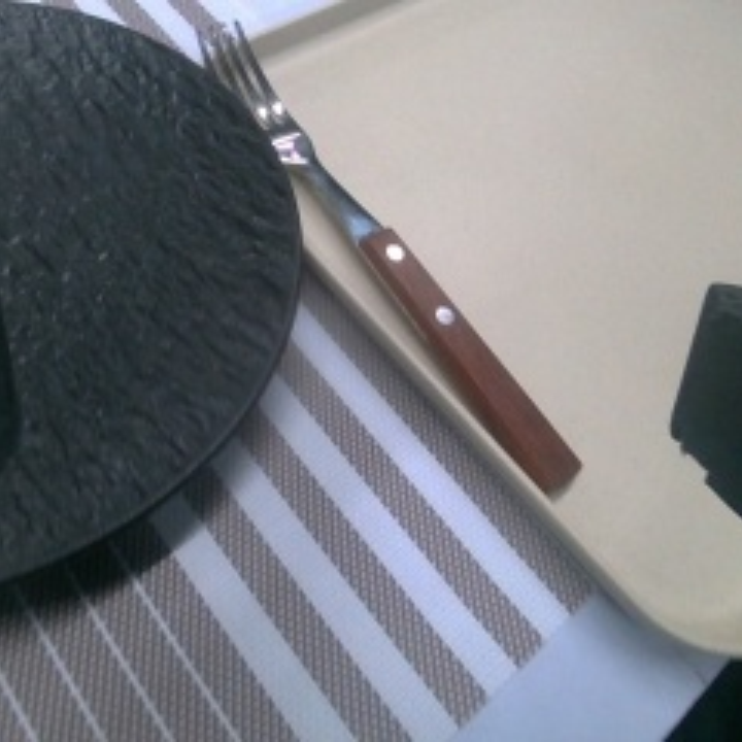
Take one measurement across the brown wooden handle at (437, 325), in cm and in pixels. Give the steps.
Actual span ≈ 10.2 cm
Edges: (366, 236), (566, 484)
Apparent span = √((566 − 366)² + (484 − 236)²) = 319 px
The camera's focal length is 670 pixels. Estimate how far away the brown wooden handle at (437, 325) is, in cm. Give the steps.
Distance from the camera = focal length × actual span ÷ apparent span = 670 × 10.2 ÷ 319 = 21.4 cm
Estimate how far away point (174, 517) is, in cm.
18.8
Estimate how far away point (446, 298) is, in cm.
22.2
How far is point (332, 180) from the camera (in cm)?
24.5
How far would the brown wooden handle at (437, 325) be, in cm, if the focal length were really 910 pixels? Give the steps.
Distance from the camera = focal length × actual span ÷ apparent span = 910 × 10.2 ÷ 319 = 29.1 cm
